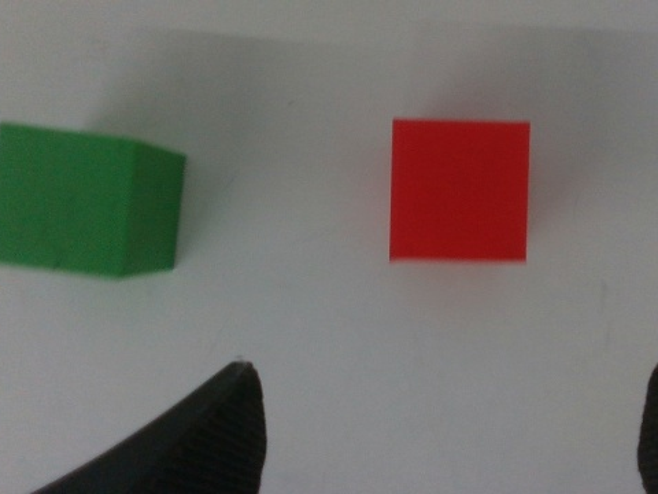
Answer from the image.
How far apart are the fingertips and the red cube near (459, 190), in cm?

11.3 centimeters

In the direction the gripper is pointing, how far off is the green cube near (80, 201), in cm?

11.2 centimeters

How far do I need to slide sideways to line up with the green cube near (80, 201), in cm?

12.7 centimeters left

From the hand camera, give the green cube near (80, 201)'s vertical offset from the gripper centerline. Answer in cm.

1.1 centimeters up

